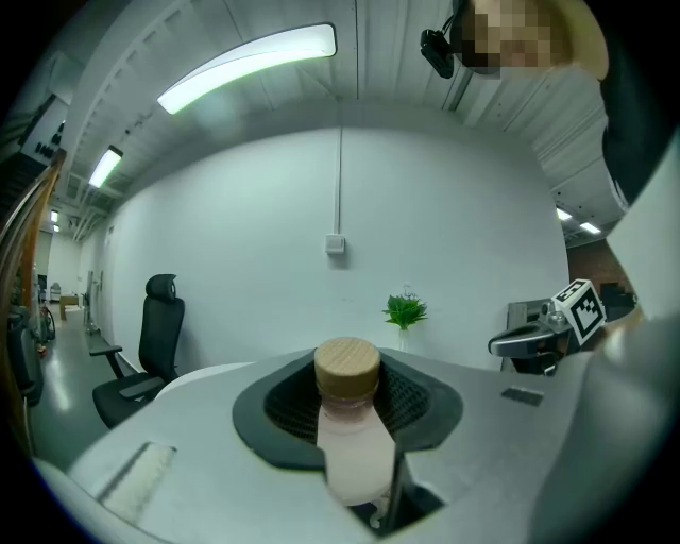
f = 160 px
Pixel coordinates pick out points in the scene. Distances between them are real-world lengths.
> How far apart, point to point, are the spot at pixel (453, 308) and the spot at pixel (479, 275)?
Around 24.4 cm.
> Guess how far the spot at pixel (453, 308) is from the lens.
Roughly 70.4 cm from the viewpoint.
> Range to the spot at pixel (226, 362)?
I'd estimate 74.9 cm.
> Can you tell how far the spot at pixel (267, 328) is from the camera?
75.5 cm.
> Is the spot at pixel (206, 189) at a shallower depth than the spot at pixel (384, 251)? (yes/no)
No.
